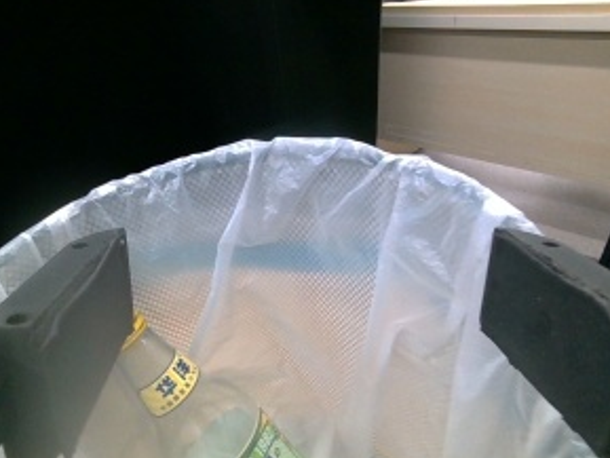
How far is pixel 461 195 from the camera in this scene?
19.7cm

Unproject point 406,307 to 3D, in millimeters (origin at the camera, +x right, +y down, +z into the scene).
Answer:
(50, 39, 235)

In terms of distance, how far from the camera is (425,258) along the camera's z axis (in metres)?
0.22

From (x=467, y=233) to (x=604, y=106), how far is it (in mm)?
1436

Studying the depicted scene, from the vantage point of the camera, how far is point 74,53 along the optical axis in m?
1.10

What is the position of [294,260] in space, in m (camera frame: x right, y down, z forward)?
(-0.007, 0.019, 0.277)

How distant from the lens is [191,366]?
25.9 cm

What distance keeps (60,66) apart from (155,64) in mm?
280

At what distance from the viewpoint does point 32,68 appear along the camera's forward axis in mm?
1026

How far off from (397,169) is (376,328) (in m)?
0.09

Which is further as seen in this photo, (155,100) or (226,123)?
(226,123)

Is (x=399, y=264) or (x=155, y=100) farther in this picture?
(x=155, y=100)

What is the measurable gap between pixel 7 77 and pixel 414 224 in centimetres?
111.6

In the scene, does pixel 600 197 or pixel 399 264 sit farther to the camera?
pixel 600 197

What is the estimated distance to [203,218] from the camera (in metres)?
0.27

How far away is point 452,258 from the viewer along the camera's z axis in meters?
0.20

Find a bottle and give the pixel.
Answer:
(210, 418)

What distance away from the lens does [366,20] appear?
1299 mm
